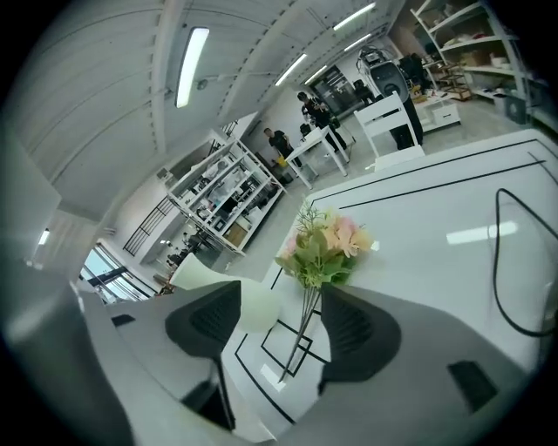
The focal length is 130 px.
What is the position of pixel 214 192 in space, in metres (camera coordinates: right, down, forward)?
(-1.334, -0.562, 2.507)

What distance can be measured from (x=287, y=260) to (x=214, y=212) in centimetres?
243.7

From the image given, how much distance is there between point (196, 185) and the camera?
8.227 ft

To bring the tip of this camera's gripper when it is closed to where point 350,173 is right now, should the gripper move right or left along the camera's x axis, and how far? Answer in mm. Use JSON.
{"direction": "right", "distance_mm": 1108}

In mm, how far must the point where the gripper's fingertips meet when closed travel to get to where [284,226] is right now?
2116

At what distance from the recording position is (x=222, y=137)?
2959 mm

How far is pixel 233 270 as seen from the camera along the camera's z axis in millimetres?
2429

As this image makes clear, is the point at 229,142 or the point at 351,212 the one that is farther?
the point at 229,142

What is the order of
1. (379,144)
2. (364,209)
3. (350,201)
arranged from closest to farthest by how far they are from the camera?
(364,209)
(350,201)
(379,144)

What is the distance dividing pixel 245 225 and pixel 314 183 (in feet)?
5.453

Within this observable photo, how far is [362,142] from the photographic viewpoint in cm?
227.0

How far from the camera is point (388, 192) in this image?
0.241m

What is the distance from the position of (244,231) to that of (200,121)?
2962 millimetres

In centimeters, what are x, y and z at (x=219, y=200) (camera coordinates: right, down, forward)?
(-125.7, -40.5, 256.7)

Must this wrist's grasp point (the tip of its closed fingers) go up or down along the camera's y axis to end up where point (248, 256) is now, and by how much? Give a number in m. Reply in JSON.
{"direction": "down", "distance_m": 0.628}

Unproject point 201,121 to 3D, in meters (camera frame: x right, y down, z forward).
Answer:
(-1.976, -2.504, 2.570)

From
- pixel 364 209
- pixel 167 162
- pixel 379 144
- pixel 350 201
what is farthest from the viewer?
pixel 167 162

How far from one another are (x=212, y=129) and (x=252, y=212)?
2.535 meters

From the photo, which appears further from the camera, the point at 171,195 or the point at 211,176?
the point at 211,176

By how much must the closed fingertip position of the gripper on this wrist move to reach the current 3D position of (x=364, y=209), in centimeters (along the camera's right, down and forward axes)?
(19.9, -7.8, 16.1)

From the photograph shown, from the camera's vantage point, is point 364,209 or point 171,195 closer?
point 364,209

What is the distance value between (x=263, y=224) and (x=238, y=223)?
570 mm

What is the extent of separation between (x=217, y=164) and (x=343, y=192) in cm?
288.3

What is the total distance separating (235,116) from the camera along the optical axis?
344.0 cm

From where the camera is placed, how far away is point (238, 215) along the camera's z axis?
258.2 cm

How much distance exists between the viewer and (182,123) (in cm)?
204.0

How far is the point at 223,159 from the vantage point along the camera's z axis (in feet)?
8.536
